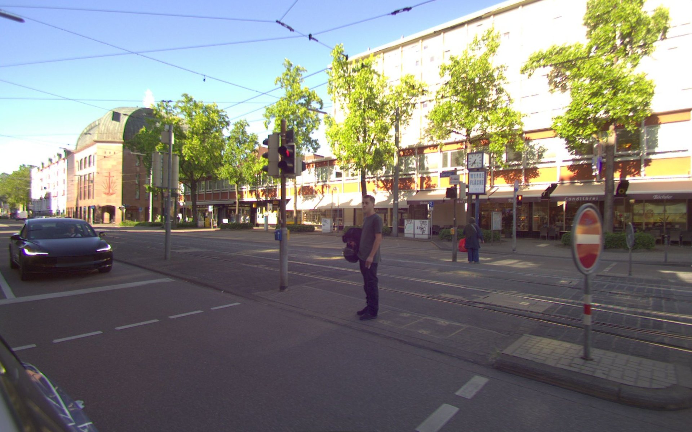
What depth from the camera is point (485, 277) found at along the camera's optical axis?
897 cm

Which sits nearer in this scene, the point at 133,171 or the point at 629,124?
the point at 629,124

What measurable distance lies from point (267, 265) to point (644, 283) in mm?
9619

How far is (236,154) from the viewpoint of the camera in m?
43.0

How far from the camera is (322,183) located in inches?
1609

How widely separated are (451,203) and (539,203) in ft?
21.9

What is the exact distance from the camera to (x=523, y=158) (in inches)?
1040

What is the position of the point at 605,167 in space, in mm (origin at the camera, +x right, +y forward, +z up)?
(17055, 23179, 2992)

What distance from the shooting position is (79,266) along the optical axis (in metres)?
8.65

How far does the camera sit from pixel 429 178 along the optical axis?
31556 mm

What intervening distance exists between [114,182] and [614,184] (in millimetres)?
79927

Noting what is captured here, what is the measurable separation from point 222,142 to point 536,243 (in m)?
43.2

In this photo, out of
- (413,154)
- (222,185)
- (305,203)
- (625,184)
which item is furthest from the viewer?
(222,185)

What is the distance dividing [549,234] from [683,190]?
788cm

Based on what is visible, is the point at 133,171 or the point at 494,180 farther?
the point at 133,171

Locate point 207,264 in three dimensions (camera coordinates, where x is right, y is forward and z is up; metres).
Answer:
(-3.79, 10.24, -1.38)

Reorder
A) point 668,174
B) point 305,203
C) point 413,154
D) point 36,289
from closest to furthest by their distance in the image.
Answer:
point 36,289, point 668,174, point 413,154, point 305,203

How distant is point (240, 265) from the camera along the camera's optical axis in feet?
34.4

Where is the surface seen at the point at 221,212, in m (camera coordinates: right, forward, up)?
(-19.55, 58.78, 0.27)

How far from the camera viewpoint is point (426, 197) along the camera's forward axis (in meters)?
29.7

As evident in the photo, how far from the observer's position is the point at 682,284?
27.5 feet

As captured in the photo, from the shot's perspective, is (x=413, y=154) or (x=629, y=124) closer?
(x=629, y=124)

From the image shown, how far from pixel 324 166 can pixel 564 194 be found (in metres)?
24.3
